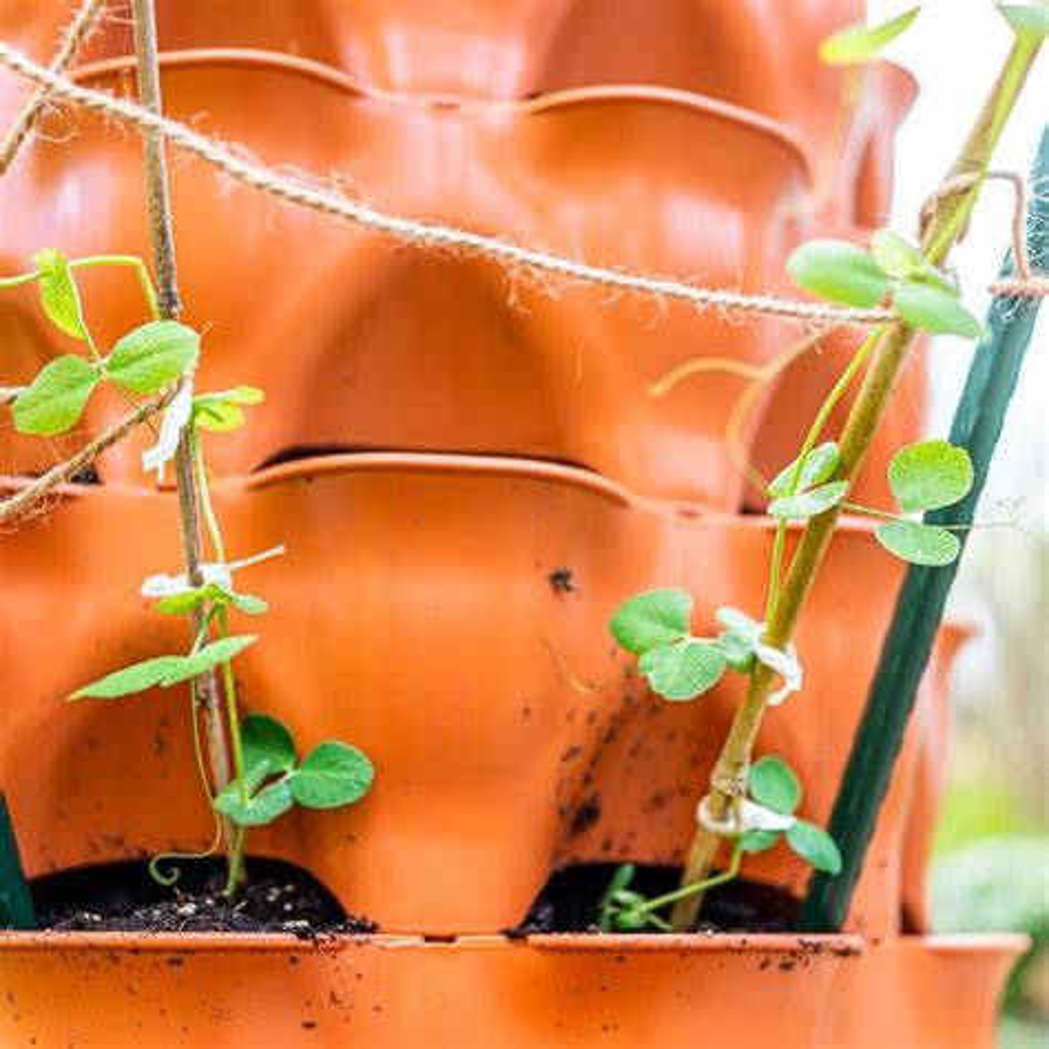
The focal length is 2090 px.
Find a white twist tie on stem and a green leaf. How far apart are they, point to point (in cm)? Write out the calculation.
White twist tie on stem: pixel (169, 430), depth: about 67.6 cm
Green leaf: pixel (164, 669), depth: about 69.6 cm
Gap in the image plane: about 7.9 cm
Depth gap = 69.6 - 67.6 = 2.0 cm
Straight-line distance = sqrt(gap in the image plane^2 + depth gap^2) = sqrt(7.9^2 + 2.0^2) = 8.1 cm
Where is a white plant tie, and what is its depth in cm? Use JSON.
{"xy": [206, 576], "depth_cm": 71.1}
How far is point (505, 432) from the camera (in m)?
0.822
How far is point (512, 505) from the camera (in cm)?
74.5
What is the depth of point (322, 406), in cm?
81.2
